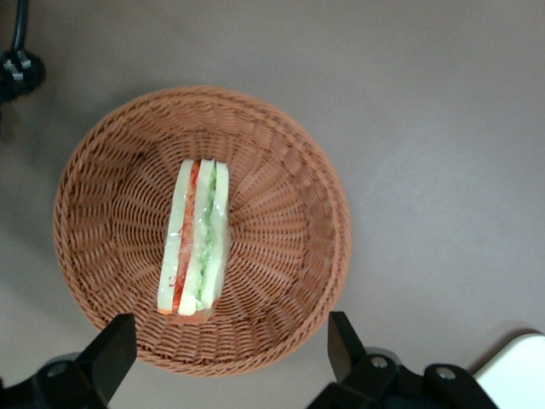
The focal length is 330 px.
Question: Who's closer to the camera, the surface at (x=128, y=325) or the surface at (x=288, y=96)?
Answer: surface at (x=128, y=325)

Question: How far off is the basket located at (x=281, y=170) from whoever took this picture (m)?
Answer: 0.350

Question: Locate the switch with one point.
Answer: not in view

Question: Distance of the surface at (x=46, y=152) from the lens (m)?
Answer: 0.367

